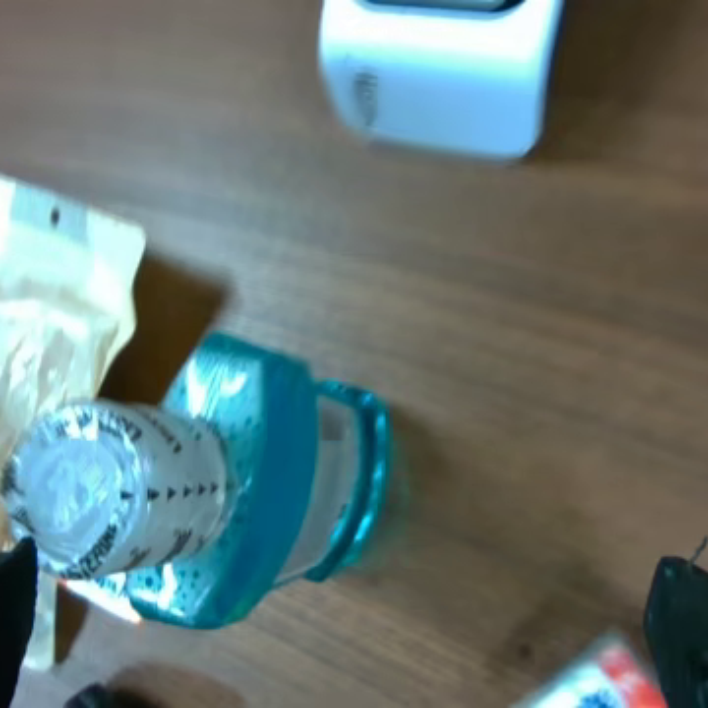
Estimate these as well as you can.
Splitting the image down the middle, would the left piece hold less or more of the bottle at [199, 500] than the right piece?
more

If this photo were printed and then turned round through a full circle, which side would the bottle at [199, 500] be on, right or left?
left

